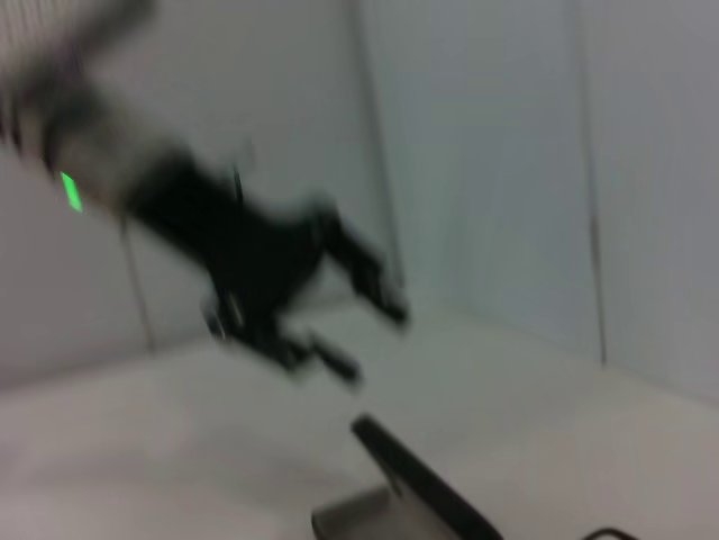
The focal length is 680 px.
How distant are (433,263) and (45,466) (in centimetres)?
52.2

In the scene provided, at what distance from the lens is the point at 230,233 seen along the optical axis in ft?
1.386

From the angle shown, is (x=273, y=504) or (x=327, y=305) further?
(x=327, y=305)

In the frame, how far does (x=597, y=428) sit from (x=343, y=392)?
25.2cm

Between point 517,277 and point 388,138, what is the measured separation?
29.6 cm

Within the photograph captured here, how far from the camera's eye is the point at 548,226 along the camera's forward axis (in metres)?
0.704

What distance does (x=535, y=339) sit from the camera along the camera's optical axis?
0.776 metres

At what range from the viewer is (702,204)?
1.782 ft

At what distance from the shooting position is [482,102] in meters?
0.743

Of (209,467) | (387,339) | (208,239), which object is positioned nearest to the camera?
(208,239)

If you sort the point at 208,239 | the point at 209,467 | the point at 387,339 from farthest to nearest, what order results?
the point at 387,339 → the point at 209,467 → the point at 208,239

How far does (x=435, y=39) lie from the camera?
0.788 meters

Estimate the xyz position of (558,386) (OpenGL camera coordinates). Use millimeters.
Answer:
(189, -112, -674)

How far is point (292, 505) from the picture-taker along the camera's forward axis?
53.0cm

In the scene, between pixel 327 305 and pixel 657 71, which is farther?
pixel 327 305

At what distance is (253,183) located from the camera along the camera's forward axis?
0.933 m

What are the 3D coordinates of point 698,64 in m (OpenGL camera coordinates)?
(0.248, 0.156, -0.516)

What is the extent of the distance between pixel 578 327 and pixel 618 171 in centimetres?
17.6

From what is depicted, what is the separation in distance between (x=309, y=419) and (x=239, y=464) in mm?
91

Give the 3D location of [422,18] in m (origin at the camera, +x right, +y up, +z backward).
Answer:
(0.065, 0.296, -0.799)

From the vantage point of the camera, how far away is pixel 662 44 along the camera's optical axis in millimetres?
537

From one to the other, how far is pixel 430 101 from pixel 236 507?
0.522m

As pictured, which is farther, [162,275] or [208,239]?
[162,275]
